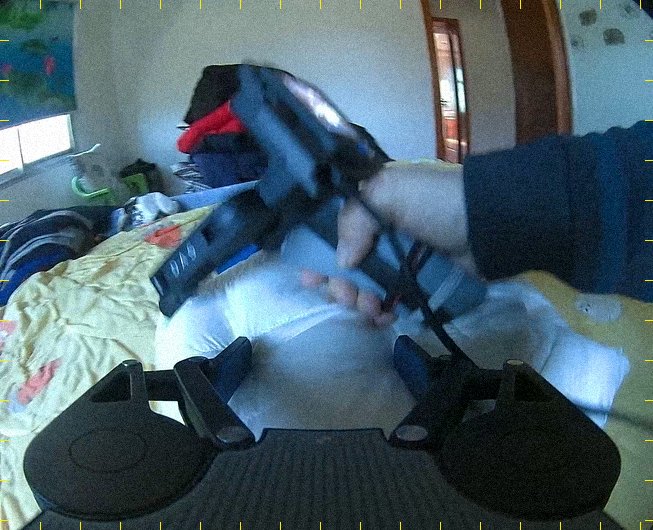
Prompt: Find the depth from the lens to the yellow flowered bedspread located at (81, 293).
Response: About 361 millimeters

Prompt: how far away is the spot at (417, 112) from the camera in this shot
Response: About 1888 millimeters

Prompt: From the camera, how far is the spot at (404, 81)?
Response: About 1781 millimeters

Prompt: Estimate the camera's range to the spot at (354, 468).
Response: About 50 millimeters

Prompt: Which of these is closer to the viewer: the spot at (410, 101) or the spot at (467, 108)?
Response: The spot at (410, 101)

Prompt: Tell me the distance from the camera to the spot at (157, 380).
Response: About 86 millimeters

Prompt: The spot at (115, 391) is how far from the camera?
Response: About 75 millimeters

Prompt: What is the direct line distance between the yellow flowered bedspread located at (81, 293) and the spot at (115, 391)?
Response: About 418 millimeters

